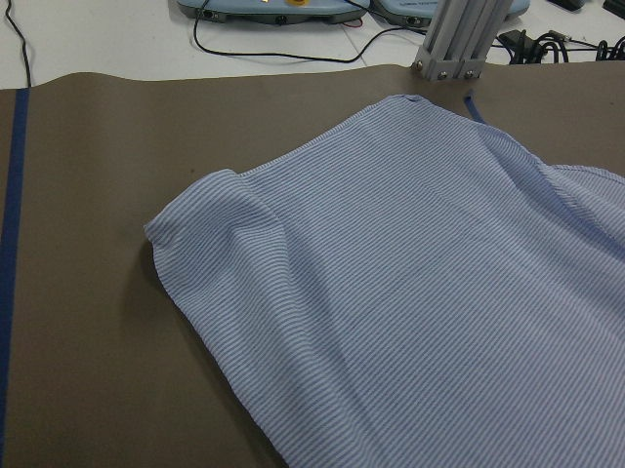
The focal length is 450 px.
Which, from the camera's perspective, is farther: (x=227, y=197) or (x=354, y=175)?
(x=354, y=175)

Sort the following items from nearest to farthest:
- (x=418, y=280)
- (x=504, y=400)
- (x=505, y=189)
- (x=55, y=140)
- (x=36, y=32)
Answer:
(x=504, y=400) < (x=418, y=280) < (x=55, y=140) < (x=505, y=189) < (x=36, y=32)

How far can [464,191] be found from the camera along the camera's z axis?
0.375 metres

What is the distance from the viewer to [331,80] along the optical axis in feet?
1.457

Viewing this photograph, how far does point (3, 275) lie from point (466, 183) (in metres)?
0.339

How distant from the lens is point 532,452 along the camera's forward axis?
0.822ft

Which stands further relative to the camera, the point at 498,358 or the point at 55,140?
the point at 55,140

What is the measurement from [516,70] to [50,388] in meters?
0.530

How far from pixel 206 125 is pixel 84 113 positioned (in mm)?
96

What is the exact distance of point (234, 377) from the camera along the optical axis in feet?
0.829

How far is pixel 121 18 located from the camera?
64.7 cm

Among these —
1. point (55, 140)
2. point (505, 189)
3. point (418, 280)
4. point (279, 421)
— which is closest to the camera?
point (279, 421)

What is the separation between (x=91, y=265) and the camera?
28.3cm

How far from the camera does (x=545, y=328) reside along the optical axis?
30.5 centimetres

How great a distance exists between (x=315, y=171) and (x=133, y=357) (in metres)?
0.193

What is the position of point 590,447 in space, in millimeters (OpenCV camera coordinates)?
(156, 119, 254)

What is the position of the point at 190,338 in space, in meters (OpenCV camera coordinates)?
(-0.071, 0.059, 0.264)

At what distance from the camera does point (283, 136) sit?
0.385m

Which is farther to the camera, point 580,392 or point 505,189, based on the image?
point 505,189

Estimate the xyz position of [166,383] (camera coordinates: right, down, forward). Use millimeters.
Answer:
(-79, 80, 246)

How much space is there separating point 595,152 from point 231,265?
1.217ft

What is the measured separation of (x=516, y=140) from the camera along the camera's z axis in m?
0.423

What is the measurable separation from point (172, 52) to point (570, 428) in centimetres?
61.0
